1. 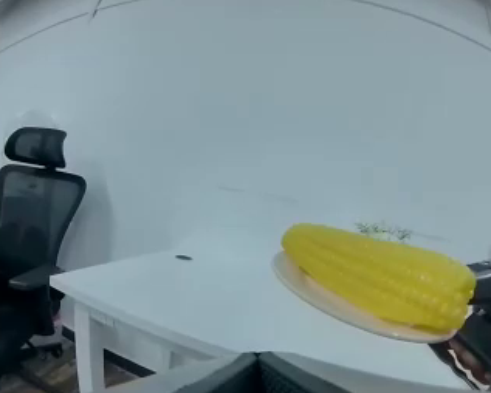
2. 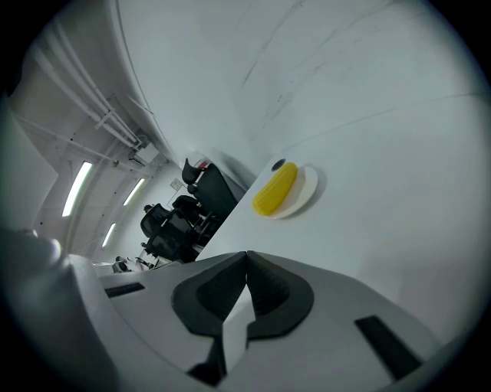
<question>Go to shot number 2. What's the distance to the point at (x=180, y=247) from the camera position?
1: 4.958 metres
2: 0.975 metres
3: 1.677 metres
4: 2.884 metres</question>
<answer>2</answer>
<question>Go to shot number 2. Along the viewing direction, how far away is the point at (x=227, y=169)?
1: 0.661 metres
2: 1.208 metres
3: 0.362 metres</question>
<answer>2</answer>
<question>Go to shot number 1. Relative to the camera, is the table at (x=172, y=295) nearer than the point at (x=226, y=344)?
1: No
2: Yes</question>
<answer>1</answer>
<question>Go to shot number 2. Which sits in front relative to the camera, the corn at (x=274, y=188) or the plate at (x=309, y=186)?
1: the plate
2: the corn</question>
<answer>1</answer>
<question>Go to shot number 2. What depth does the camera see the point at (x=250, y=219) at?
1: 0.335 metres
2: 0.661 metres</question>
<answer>1</answer>
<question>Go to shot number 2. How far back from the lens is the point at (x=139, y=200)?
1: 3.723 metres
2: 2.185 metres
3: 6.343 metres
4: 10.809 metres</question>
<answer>1</answer>
